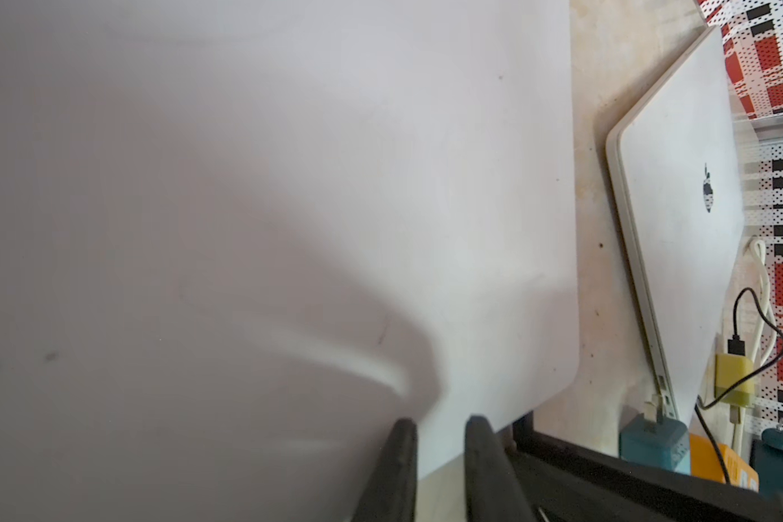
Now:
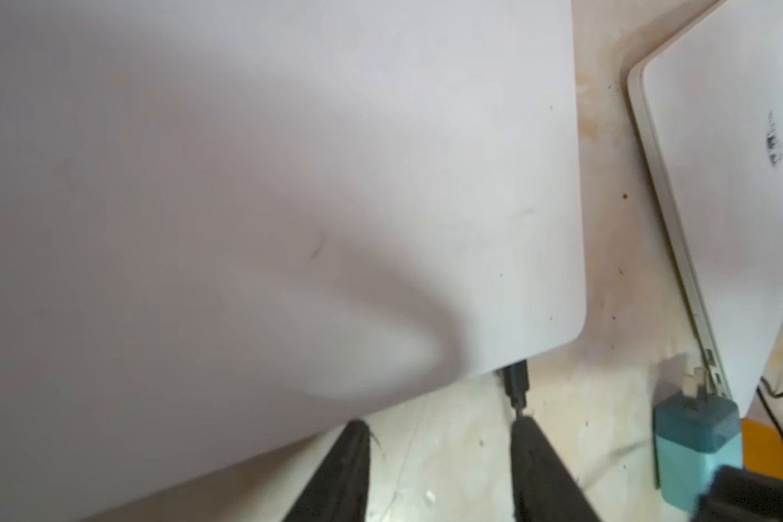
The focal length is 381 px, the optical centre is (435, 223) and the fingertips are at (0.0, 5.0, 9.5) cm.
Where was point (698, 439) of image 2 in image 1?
[658, 460]
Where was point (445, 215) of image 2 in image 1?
[478, 287]
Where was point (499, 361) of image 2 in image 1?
[517, 413]
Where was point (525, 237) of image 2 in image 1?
[536, 299]
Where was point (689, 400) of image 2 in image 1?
[648, 424]
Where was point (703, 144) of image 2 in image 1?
[660, 198]
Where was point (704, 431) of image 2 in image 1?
[663, 453]
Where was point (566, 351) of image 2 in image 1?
[560, 393]
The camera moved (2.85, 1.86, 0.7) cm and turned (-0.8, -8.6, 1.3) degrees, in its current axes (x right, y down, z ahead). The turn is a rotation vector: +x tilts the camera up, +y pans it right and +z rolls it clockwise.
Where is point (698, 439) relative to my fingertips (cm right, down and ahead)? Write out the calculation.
Same point in image 1: (658, 460)
Lens distortion: small
Without the rotation = (658, 460) rotated by (0.8, 8.6, -1.3) degrees = (746, 472)
Parallax in x = 746 − 698 = 48 px
Pixels from centre = 746 − 435 = 311 px
Depth = (focal length × move right − pixels from centre × move ahead) / parallax = (381 × 2.85 − 311 × 0.7) / 48 = (1085.85 − 217.7) / 48 = 868.15 / 48 = 18.1 cm
Right of the camera ≈ 12.5 cm
Down from the camera ≈ 9.6 cm
Offset = (right, down, depth) − fingertips = (12.5, 9.6, 18.1) − (0.0, 5.0, 9.5) = (12.5, 4.6, 8.6) cm
Is that point where the fingertips would close? no
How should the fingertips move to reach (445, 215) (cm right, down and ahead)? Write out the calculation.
Same point in image 1: (478, 287)
Lens distortion: small
Without the rotation = (478, 287) rotated by (0.8, 8.6, -1.3) degrees = (539, 282)
Parallax in x = 539 − 445 = 94 px
Pixels from centre = 539 − 435 = 104 px
Depth = (focal length × move right − pixels from centre × move ahead) / parallax = (381 × 2.85 − 104 × 0.7) / 94 = (1085.85 − 72.8) / 94 = 1013.05 / 94 = 10.8 cm
Right of the camera = (x − centre x) × depth / focal length = (445 − 435) × 10.8 / 381 = 0.3 cm
Down from the camera = (y − centre y) × depth / focal length = (215 − 223) × 10.8 / 381 = -0.2 cm
Offset = (right, down, depth) − fingertips = (0.3, -0.2, 10.8) − (0.0, 5.0, 9.5) = (0.3, -5.2, 1.3) cm
Is that point where the fingertips would close? no
